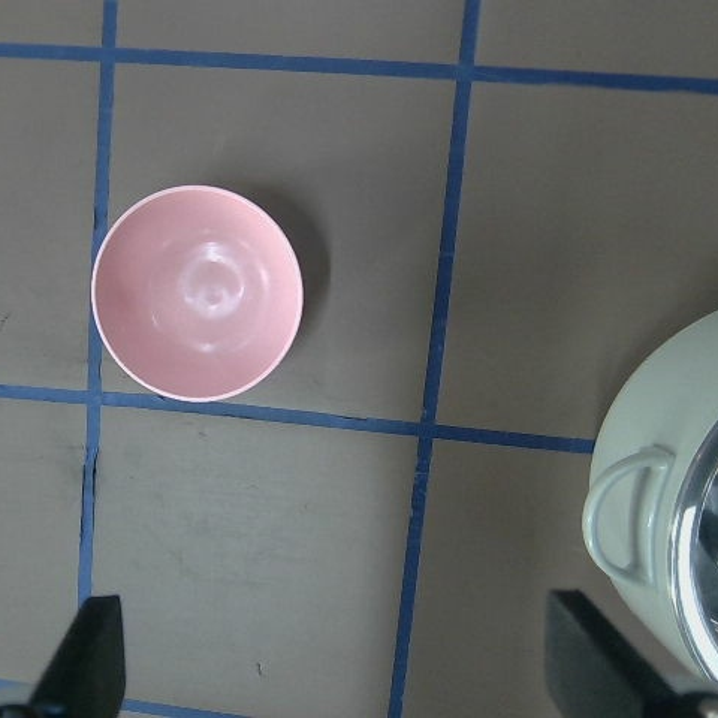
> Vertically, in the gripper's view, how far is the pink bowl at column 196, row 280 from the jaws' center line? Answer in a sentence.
Nudge it 0.079 meters up.
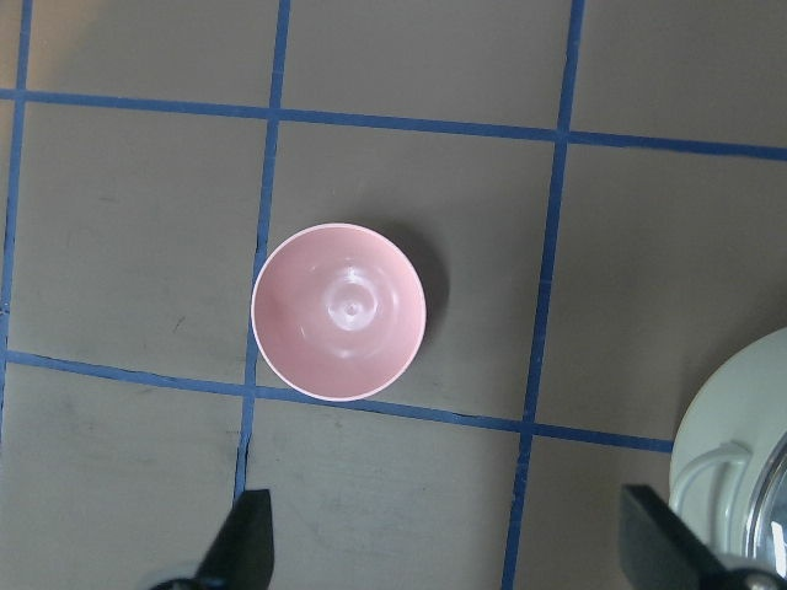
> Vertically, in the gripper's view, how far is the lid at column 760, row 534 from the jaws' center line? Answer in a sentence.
Nudge it 0.095 meters down.
